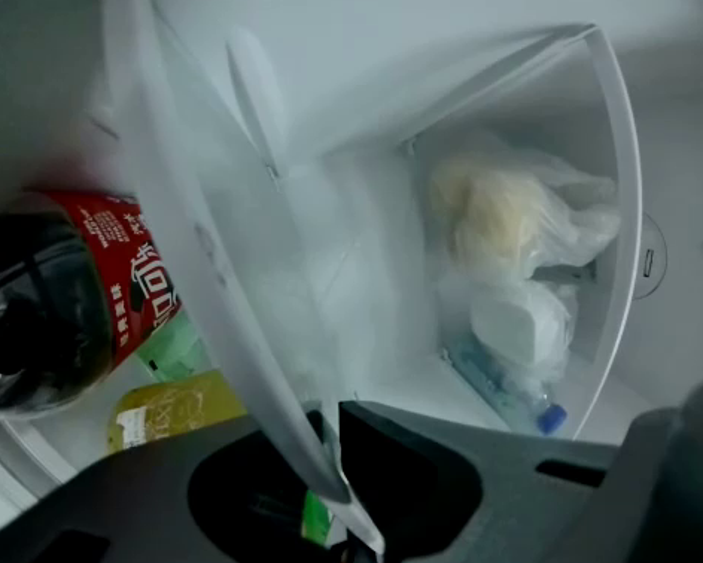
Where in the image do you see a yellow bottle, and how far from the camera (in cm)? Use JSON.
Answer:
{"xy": [175, 410], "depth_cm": 10.5}

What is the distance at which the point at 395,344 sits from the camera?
16.16 inches

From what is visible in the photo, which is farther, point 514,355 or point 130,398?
point 514,355

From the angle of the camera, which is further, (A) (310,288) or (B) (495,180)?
(A) (310,288)

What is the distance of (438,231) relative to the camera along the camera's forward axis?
32.5 cm

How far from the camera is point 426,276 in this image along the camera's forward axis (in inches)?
15.33

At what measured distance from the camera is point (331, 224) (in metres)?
0.326

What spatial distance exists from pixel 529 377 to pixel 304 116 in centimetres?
35.3

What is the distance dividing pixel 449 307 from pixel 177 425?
0.384 m

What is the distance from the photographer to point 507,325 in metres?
0.237

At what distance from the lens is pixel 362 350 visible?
1.300ft

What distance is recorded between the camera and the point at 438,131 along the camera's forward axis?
0.255m

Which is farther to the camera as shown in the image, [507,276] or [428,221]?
[428,221]

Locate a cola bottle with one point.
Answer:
(20,304)

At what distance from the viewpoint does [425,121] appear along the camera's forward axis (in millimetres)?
230

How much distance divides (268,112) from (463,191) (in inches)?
8.73

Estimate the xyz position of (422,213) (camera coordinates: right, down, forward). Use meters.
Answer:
(0.113, -0.108, 0.348)

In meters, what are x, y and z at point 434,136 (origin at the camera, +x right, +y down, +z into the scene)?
(0.110, -0.190, 0.263)

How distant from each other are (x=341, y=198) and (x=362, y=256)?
0.306 feet
